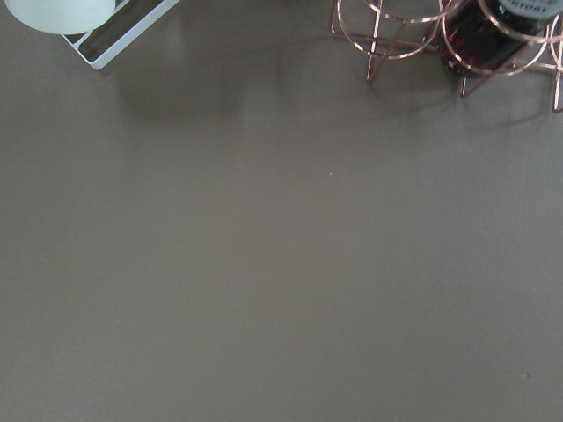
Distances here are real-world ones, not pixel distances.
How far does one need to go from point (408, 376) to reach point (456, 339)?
0.181 feet

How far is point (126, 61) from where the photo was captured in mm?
389

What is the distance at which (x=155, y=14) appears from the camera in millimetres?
388

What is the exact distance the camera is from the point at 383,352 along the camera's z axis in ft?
1.227

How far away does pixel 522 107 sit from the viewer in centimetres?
38.7

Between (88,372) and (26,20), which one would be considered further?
(88,372)

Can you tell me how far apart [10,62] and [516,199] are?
1.631 ft

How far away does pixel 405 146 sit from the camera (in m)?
0.385

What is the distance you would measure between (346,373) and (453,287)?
0.126 m

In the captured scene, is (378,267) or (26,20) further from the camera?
(378,267)

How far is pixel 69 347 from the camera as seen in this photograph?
37.4 centimetres

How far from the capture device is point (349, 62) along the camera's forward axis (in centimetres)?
39.0

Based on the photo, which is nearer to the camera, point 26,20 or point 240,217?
point 26,20

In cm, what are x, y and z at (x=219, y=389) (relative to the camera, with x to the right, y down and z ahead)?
(-5.7, 16.0, 37.2)

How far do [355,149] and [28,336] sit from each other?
349mm

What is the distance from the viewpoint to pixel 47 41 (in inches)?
15.35

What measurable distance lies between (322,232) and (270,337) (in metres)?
0.107

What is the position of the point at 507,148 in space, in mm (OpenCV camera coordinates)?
(212, -62, 385)

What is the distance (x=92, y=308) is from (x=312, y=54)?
31.4cm

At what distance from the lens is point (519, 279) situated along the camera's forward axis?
37.8cm

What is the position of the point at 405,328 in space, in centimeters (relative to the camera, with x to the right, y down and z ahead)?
(11.4, 10.6, 37.5)
